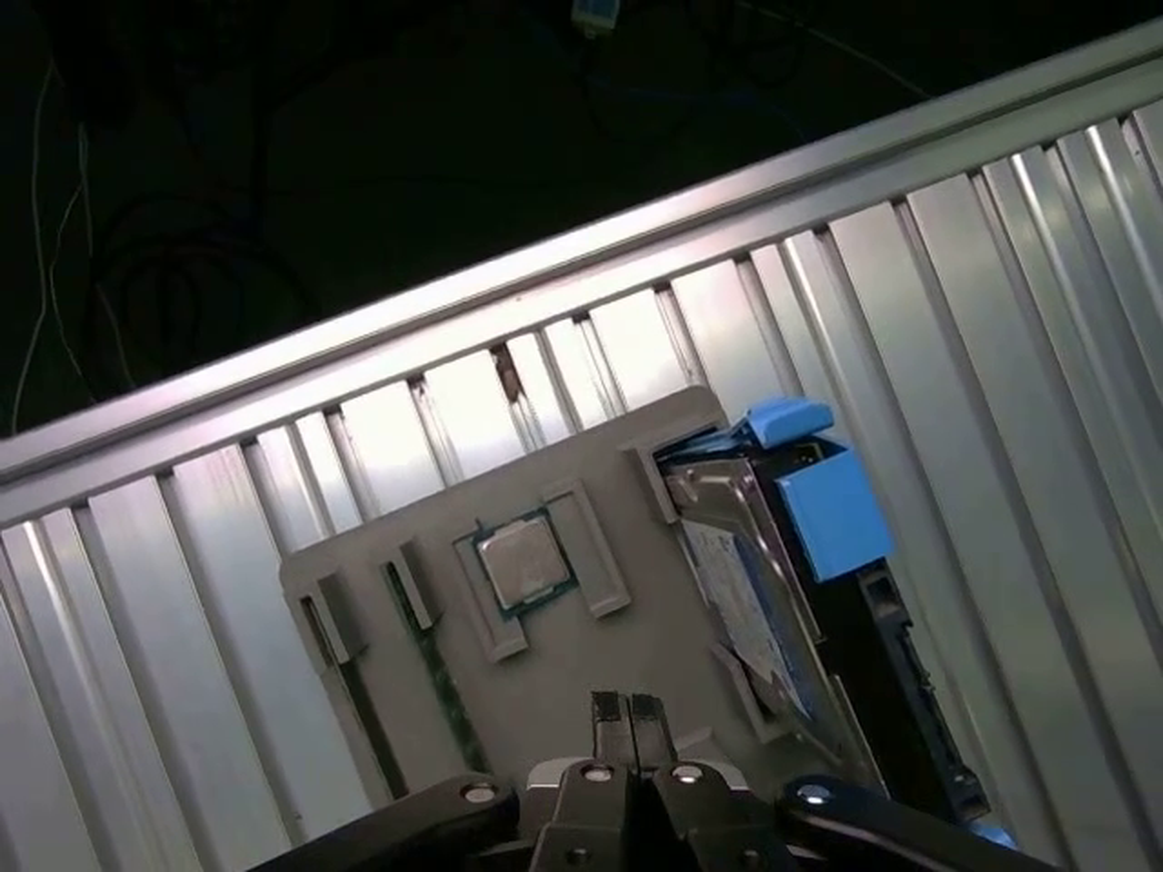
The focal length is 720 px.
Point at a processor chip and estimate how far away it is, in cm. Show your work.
Position in the image: (518, 553)
Opposite edges: (507, 524), (539, 599)
Size in pixels = √((539 − 507)² + (599 − 524)²) = 82 px
Real size ≈ 3.5 cm
Depth = focal length × real size ÷ size in pixels = 720 × 3.5 ÷ 82 = 30.7 cm
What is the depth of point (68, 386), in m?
1.14
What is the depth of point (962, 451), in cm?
33.2
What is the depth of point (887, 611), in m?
0.17
